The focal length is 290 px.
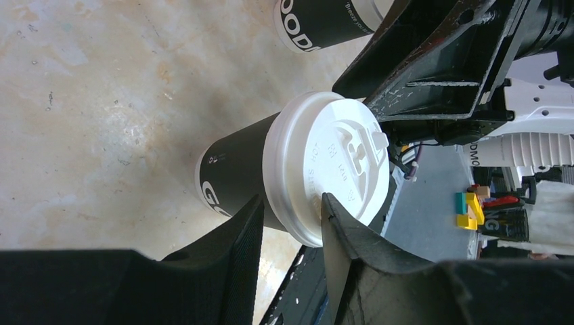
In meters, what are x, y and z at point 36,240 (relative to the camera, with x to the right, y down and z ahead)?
(-0.139, 0.042, 0.157)

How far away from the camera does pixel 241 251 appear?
0.282 feet

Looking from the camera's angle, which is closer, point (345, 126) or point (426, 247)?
point (345, 126)

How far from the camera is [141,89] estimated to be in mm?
203

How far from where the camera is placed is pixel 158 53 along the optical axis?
0.214m

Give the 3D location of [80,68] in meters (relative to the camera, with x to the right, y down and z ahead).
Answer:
(-0.130, -0.058, 0.178)

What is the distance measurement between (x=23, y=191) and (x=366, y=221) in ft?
0.629

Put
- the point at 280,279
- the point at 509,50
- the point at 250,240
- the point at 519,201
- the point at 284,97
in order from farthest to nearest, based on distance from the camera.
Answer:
1. the point at 519,201
2. the point at 284,97
3. the point at 280,279
4. the point at 509,50
5. the point at 250,240

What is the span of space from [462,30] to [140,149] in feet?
0.704

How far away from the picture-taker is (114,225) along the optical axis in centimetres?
18.5

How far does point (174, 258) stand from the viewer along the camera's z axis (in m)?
0.073

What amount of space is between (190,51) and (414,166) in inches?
17.09

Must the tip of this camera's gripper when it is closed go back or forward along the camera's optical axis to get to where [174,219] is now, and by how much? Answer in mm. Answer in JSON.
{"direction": "forward", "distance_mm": 64}

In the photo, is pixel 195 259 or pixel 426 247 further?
pixel 426 247

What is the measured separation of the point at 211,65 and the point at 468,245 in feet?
2.603

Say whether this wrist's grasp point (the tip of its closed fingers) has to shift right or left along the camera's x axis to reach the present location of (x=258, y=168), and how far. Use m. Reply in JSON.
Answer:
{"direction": "left", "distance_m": 0.019}

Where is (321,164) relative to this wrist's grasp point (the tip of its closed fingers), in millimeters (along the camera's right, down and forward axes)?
(15, -18, 3)

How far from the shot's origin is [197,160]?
0.230 m

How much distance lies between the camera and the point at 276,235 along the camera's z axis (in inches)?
11.19

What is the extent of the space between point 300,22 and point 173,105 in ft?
0.493

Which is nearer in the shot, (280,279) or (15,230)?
(15,230)

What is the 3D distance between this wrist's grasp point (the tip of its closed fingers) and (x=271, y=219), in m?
0.024

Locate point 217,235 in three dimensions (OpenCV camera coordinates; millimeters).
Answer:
(-24, 23, 93)

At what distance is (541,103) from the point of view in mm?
362

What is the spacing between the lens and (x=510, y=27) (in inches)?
6.68

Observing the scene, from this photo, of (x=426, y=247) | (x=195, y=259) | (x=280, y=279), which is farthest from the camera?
(x=426, y=247)

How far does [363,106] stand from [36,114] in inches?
7.31
